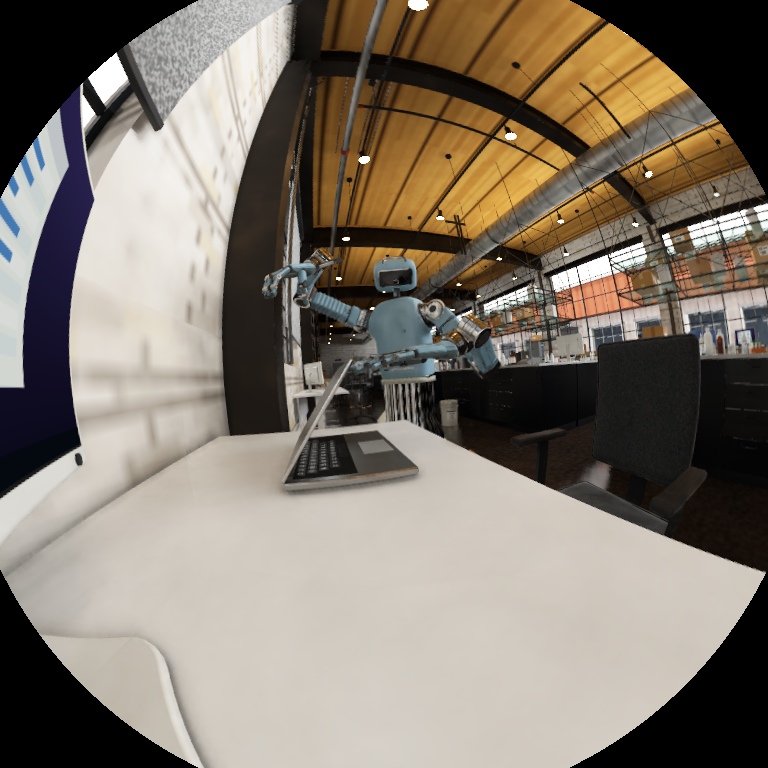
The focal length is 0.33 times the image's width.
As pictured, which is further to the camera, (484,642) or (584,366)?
(584,366)

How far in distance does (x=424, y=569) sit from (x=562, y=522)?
0.529ft

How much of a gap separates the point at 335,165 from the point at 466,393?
4.51m

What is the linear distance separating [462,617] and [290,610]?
5.06 inches

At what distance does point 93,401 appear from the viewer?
23.2 cm

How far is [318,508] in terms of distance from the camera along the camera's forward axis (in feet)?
1.03

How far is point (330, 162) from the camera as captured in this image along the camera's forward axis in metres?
2.91

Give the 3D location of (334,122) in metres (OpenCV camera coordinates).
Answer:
(-0.654, -3.456, 2.085)

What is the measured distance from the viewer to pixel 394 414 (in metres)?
1.14

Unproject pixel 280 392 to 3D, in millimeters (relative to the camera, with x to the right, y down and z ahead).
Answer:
(-434, 36, 1018)

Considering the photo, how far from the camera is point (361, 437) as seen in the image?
25.69 inches

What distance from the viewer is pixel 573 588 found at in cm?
11.4

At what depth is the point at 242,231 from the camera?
89.4 centimetres

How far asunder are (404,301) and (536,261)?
25.444 feet

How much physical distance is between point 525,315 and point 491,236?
6.257ft

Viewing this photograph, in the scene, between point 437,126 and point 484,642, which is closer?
point 484,642

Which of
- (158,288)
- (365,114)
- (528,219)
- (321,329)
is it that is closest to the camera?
(158,288)

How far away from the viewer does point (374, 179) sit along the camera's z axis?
3469 millimetres

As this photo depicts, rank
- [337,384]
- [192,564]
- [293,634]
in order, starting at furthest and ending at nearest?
[337,384] → [192,564] → [293,634]

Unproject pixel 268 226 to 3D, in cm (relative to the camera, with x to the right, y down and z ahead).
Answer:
(-51.8, -70.7, 92.2)

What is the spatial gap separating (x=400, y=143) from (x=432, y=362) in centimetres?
374.0

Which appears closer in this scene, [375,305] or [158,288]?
[158,288]

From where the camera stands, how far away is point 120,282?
0.29m
